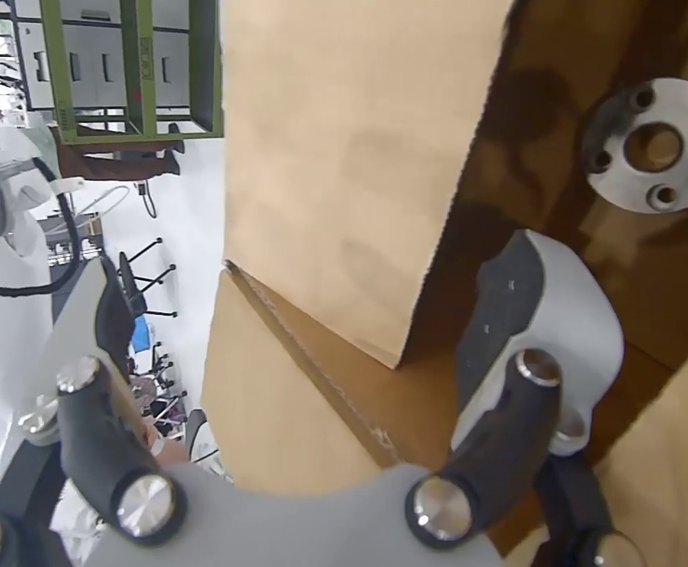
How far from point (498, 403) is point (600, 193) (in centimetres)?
17.2

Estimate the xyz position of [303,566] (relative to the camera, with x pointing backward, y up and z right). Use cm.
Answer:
(-5.5, -3.9, -0.6)

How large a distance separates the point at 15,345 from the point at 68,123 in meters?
1.49

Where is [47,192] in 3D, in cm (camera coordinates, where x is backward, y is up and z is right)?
(-27.6, 7.0, -23.5)

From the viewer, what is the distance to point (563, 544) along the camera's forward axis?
75 mm

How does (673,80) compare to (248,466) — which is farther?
(248,466)

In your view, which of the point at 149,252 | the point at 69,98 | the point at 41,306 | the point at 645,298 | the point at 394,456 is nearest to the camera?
the point at 394,456

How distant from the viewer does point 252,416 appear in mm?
215

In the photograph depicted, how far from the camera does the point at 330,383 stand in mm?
168

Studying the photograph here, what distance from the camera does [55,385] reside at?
3.08 inches

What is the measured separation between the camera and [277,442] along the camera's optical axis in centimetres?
19.7

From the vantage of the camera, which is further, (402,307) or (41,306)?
(41,306)

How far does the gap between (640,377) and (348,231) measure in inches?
6.20

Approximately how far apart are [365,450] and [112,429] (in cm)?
9.7

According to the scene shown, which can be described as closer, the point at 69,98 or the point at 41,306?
the point at 41,306

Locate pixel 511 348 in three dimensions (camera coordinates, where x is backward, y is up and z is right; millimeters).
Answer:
(-81, -13, 33)

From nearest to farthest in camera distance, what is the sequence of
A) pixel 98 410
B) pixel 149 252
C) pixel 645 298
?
pixel 98 410
pixel 645 298
pixel 149 252

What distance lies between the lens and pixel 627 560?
6.6 cm

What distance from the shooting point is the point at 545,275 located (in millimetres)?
84

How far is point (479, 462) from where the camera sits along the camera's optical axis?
66mm

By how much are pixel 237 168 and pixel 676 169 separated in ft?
0.67

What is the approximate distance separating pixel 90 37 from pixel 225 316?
1.78 meters

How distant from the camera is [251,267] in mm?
211
